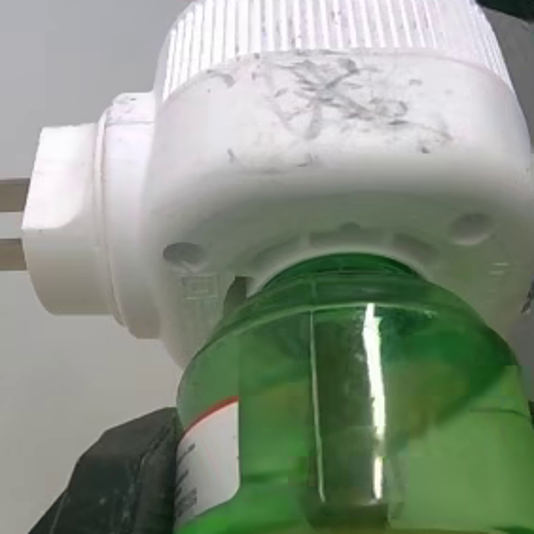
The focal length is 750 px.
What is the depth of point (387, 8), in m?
0.093
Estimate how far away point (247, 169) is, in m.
0.081
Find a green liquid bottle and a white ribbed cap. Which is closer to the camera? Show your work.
Green liquid bottle: at (360, 489), depth ≈ 6.6 cm
White ribbed cap: at (373, 10), depth ≈ 9.2 cm
Comparison: 6.6 < 9.2
Answer: green liquid bottle
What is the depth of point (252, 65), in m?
0.087
